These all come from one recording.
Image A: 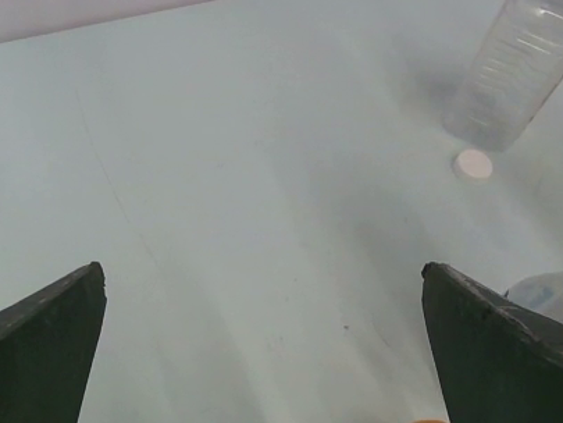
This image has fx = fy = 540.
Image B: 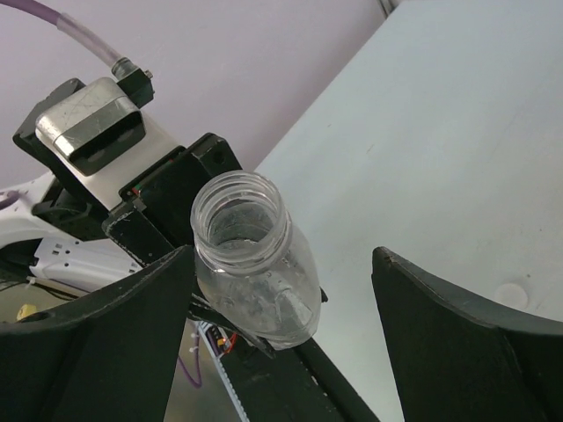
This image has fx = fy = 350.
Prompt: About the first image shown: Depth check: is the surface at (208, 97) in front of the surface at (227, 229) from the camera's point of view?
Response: no

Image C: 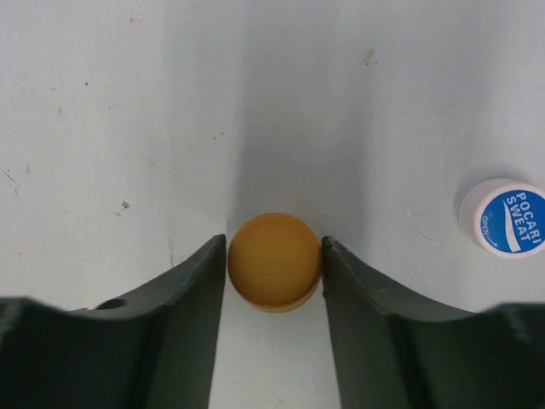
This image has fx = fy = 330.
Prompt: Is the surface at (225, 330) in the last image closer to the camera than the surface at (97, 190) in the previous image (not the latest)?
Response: yes

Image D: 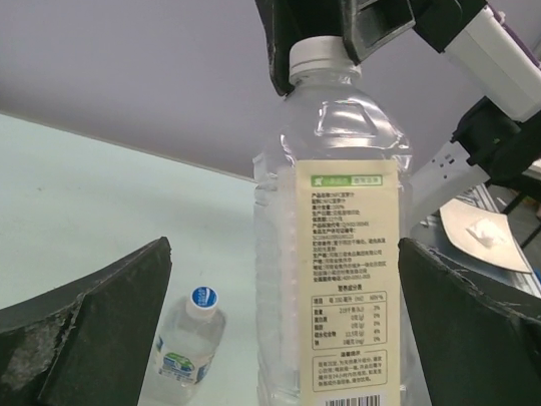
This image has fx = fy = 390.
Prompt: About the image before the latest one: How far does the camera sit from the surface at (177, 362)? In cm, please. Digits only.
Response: 7.3

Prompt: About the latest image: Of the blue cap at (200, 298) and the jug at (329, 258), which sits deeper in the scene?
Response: blue cap

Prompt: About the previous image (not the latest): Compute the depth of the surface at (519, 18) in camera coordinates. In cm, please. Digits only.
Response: 12.7

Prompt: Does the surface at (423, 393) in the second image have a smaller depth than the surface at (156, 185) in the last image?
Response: yes

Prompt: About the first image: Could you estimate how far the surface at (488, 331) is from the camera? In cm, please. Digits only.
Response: 10.6

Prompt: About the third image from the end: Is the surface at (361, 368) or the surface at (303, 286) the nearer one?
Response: surface at (303, 286)

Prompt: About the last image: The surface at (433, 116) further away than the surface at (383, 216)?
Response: yes

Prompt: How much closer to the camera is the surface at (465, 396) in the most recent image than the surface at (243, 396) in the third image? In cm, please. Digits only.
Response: 8.1

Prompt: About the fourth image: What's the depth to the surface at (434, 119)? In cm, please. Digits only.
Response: 81.3

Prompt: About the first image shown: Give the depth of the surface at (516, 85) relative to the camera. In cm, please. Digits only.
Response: 54.1

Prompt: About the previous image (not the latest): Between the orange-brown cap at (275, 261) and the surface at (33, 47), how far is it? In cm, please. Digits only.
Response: 15.9

